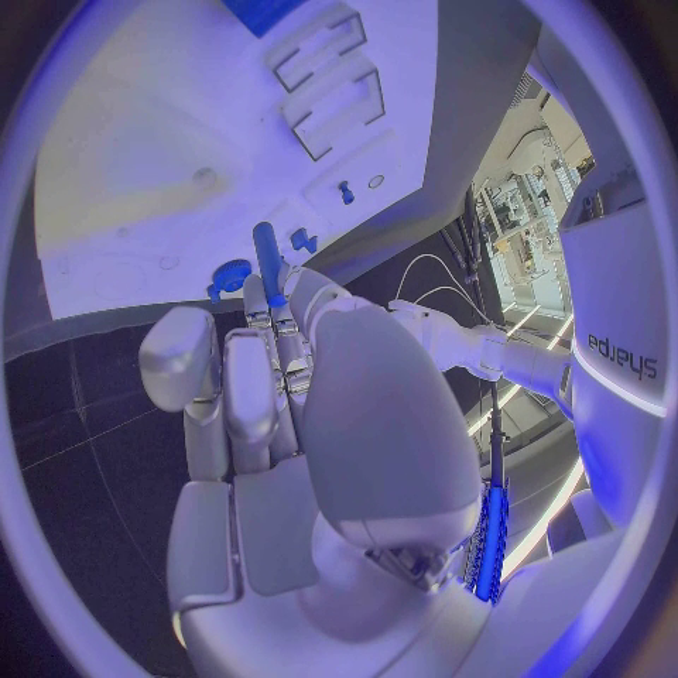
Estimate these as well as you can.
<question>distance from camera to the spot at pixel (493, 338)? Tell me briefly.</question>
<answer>The spot at pixel (493, 338) sits about 14.8 inches away.</answer>
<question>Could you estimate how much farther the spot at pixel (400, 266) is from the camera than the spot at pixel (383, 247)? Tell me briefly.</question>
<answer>The spot at pixel (400, 266) is farther by 5.5 inches.</answer>
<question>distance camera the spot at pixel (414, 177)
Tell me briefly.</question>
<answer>Maybe 9.5 inches.</answer>
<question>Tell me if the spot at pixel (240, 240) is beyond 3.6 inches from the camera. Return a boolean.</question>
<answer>true</answer>
